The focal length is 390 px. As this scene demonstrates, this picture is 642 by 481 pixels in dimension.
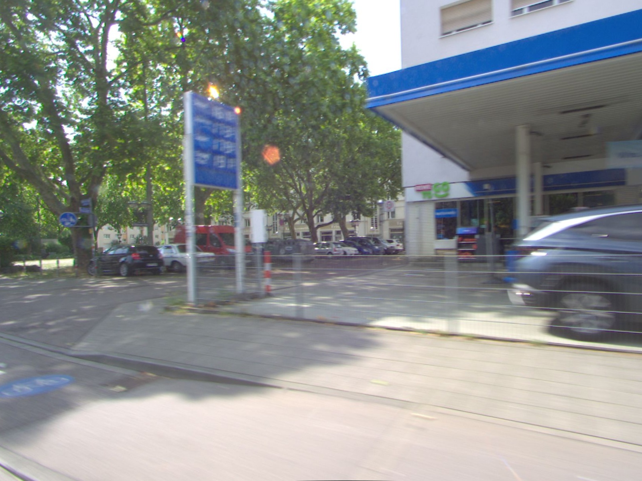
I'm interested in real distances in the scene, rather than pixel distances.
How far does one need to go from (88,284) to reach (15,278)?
650 centimetres

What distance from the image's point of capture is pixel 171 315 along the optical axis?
7600 millimetres

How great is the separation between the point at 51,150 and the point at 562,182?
30899mm

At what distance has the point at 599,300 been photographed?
4270 mm

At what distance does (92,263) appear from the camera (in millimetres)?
19535

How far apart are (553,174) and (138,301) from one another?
16.5 m

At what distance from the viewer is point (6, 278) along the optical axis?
18.7 meters

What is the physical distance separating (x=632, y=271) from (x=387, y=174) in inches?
1538

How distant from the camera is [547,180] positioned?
16.6m

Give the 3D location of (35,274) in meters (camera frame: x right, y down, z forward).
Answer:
(-13.83, 1.61, 19.95)

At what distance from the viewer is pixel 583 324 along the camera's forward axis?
4783 mm

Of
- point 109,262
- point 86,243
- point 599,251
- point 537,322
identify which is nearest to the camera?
point 599,251

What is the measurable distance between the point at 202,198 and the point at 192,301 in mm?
22015

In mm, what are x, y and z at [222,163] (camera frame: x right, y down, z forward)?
(-2209, -1666, 9080)

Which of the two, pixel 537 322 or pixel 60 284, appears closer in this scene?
pixel 537 322

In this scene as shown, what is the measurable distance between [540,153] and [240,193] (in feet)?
37.6

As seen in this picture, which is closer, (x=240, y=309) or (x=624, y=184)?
(x=240, y=309)

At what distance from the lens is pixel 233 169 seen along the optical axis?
932 cm

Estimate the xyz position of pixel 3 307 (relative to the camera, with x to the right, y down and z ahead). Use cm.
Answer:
(-799, 164, 1038)

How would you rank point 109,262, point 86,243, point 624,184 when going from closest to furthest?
point 624,184 → point 109,262 → point 86,243

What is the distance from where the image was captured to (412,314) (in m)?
6.89

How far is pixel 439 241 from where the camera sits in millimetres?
19157

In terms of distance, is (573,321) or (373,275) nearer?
(573,321)
